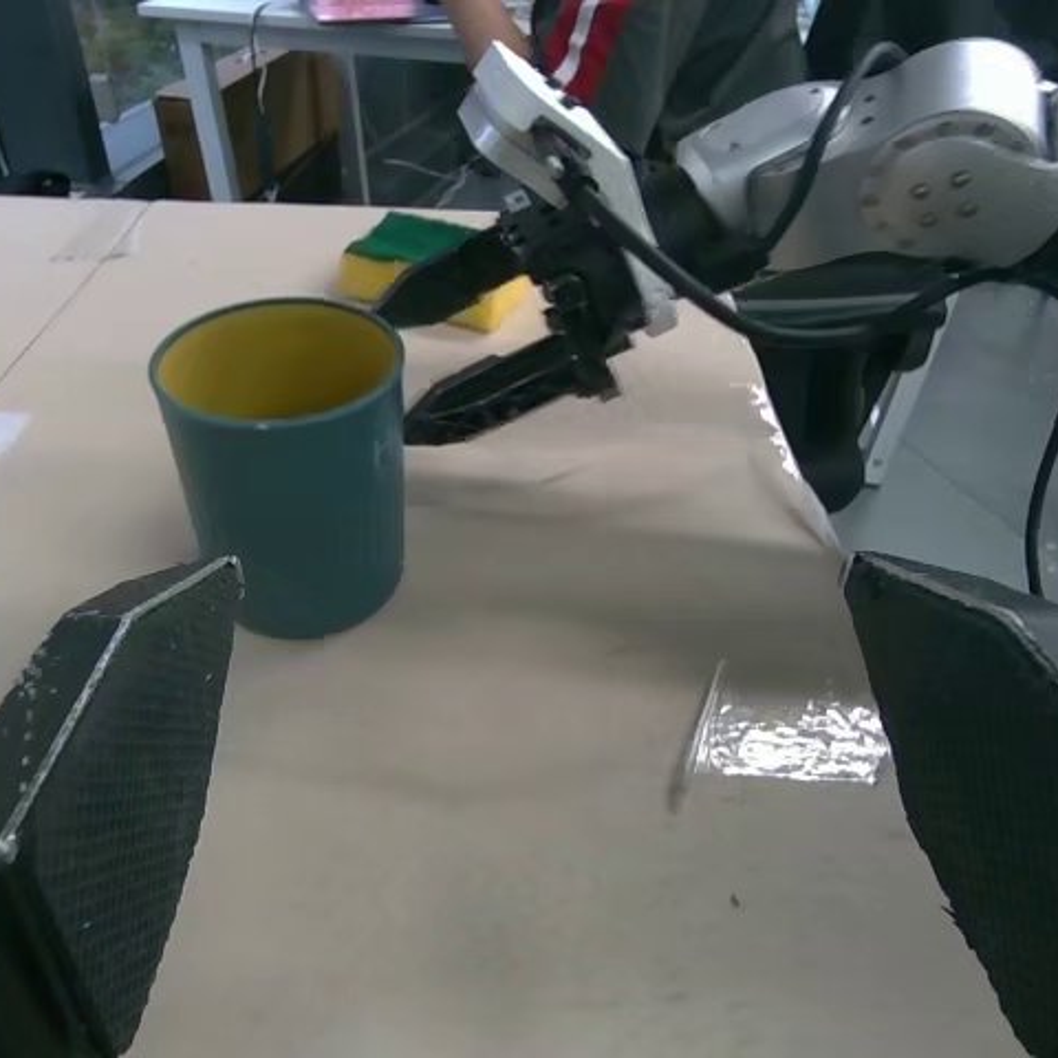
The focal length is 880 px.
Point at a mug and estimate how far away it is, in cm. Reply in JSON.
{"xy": [292, 463], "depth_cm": 25.9}
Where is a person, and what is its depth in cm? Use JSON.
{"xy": [642, 47], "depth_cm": 81.2}
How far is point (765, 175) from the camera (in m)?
0.29
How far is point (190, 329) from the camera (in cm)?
28.1
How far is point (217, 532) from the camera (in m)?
0.29
